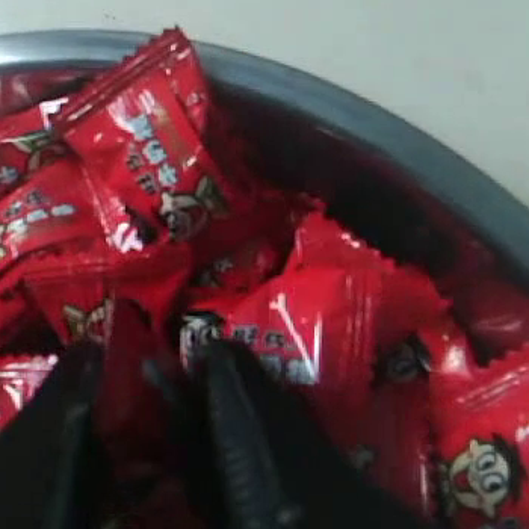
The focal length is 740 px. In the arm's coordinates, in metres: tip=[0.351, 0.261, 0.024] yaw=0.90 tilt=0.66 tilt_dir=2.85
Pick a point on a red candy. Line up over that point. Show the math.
Red candy: at (135, 380)
Where the gripper would land: (158, 392)
Gap right in the picture ≈ 0.000 m
Gap up in the picture ≈ 0.002 m
Picture right, in the arm's axes = (cos(yaw), sin(yaw)) = (cos(0.90), sin(0.90)) = (0.622, 0.783)
Picture up, in the arm's axes = (-sin(yaw), cos(yaw)) = (-0.783, 0.622)
Move = gap right × picture right + gap up × picture up = 0.000 × (0.622, 0.783) + 0.002 × (-0.783, 0.622) = (-0.002, 0.001) m
Target = tip + move = (0.351, 0.261) + (-0.002, 0.001) = (0.349, 0.262) m
Distance to move = √((-0.002)² + 0.001²) = 0.002 m
Lined up before the move (within 0.02 m)? 0.002 < 0.02, so yes
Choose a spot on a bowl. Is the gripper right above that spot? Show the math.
Bowl: at (405, 153)
Where the gripper would land: (158, 392)
Gap right in the picture ≈ 0.042 m
Gap up in the picture ≈ 0.039 m
Picture right, in the arm's axes = (cos(yaw), sin(yaw)) = (cos(0.90), sin(0.90)) = (0.622, 0.783)
Picture up, in the arm's axes = (-sin(yaw), cos(yaw)) = (-0.783, 0.622)
Move = gap right × picture right + gap up × picture up = 0.042 × (0.622, 0.783) + 0.039 × (-0.783, 0.622) = (-0.004, 0.057) m
Target = tip + move = (0.351, 0.261) + (-0.004, 0.057) = (0.347, 0.318) m
Distance to move = √((-0.004)² + 0.057²) = 0.057 m
Lined up (within 0.02 m)? 0.057 ≥ 0.02, so no
